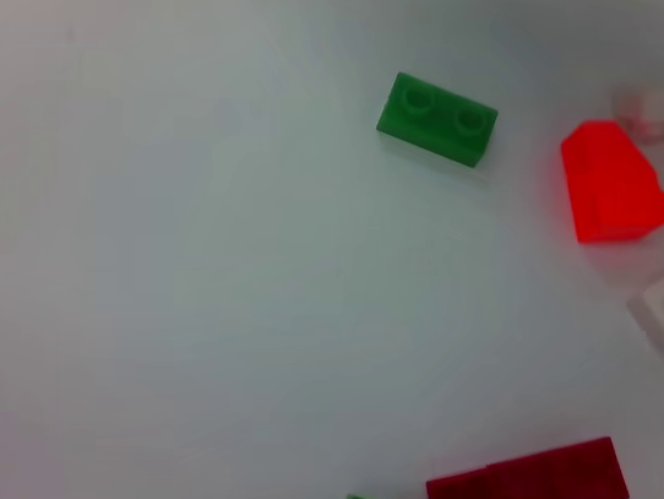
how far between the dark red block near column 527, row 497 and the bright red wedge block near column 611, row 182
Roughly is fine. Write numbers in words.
eighty-nine millimetres
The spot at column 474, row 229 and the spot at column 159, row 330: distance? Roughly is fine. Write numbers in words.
ninety-two millimetres
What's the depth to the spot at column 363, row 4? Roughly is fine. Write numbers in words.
two hundred thirty-two millimetres
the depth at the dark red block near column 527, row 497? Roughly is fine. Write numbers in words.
one hundred eighty-seven millimetres
